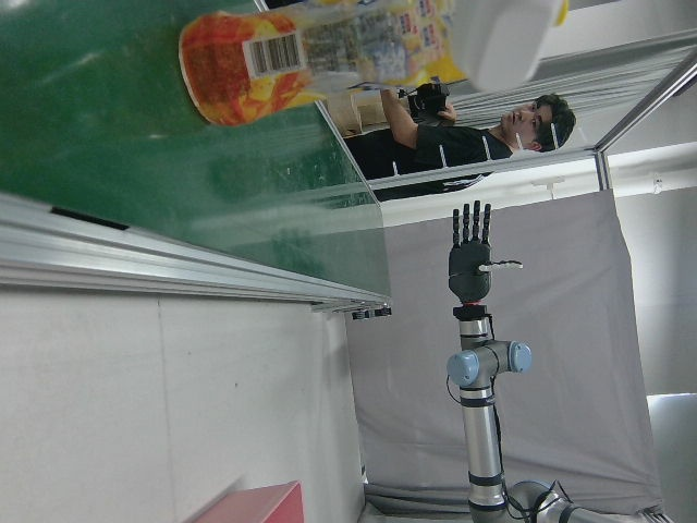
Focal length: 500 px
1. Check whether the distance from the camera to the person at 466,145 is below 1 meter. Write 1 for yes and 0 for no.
0
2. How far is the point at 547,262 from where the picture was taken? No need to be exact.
1.7 meters
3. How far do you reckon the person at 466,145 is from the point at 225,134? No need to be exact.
1.7 meters
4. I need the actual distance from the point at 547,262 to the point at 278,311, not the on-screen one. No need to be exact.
1.0 meters
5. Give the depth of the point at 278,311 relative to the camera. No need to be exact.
1.1 meters
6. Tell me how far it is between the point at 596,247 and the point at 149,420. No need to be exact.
1.5 meters
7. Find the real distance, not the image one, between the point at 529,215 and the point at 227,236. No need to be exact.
1.5 meters
